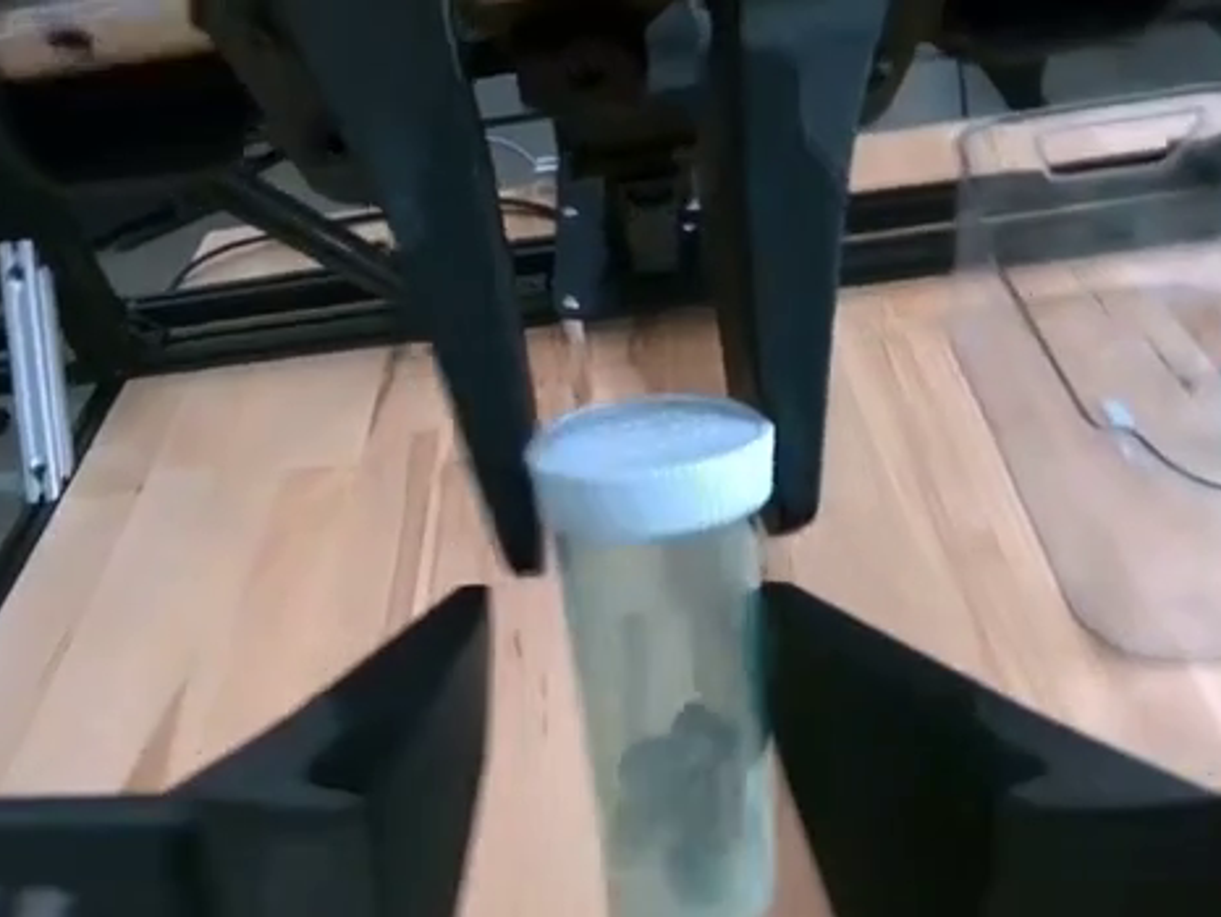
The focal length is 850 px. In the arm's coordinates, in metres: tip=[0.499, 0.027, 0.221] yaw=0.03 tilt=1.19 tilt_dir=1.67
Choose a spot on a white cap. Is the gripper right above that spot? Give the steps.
White cap: at (651, 467)
Where the gripper would land: (635, 614)
Offset right in the picture ≈ 0.004 m
Offset up in the picture ≈ -0.001 m
Picture right, in the arm's axes = (cos(yaw), sin(yaw)) = (cos(0.03), sin(0.03)) = (1.000, 0.030)
Picture up, in the arm's axes = (-sin(yaw), cos(yaw)) = (-0.030, 1.000)
Move = offset right × picture right + offset up × picture up = 0.004 × (1.000, 0.030) + (-0.001) × (-0.030, 1.000) = (0.004, -0.001) m
New position = tip + move = (0.499, 0.027) + (0.004, -0.001) = (0.503, 0.026) m
Length of the move = √(0.004² + (-0.001)²) = 0.004 m
Lined up (within 0.02 m)? 0.004 < 0.02, so yes
